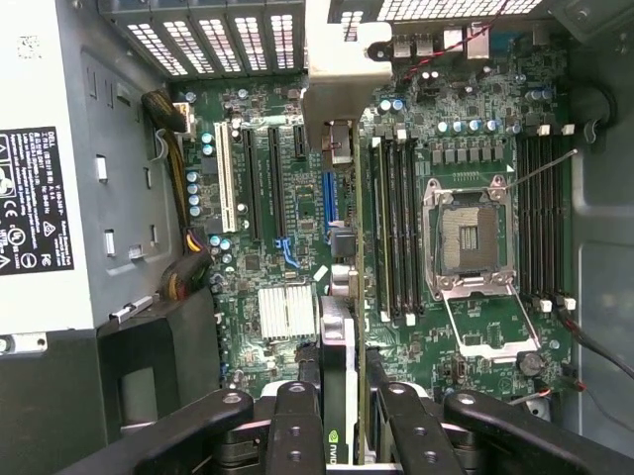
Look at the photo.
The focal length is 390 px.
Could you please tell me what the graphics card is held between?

The black gripper's fingers

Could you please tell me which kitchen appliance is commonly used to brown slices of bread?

A toaster

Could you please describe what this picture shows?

A black robotic gripper holds a graphics card edge-on above the green motherboard inside an open desktop computer case.

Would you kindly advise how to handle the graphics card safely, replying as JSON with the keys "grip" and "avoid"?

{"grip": "hold it gently by its edges or bracket", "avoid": "touching the gold contacts or bending the board"}

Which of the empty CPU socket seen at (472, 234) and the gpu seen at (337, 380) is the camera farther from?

the empty CPU socket

